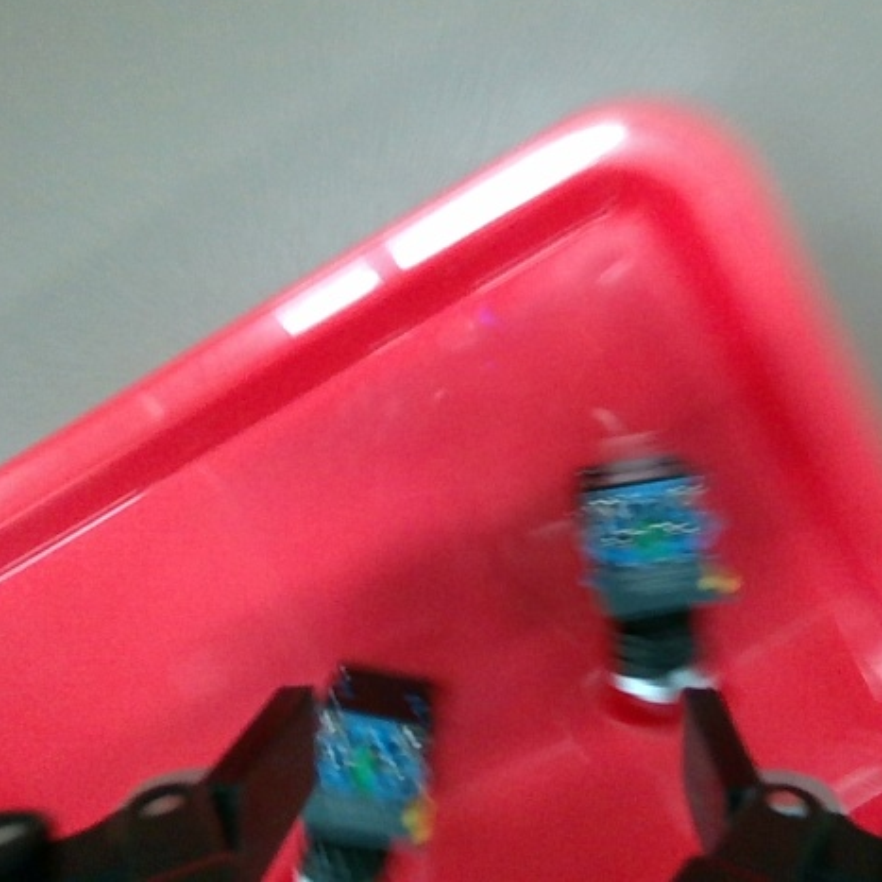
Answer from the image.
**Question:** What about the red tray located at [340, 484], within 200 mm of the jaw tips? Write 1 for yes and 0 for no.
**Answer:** 1

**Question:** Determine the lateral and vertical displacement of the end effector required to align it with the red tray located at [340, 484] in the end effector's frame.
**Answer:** 52 mm to the left, 43 mm up

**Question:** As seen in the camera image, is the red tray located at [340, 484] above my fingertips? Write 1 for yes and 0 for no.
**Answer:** 1

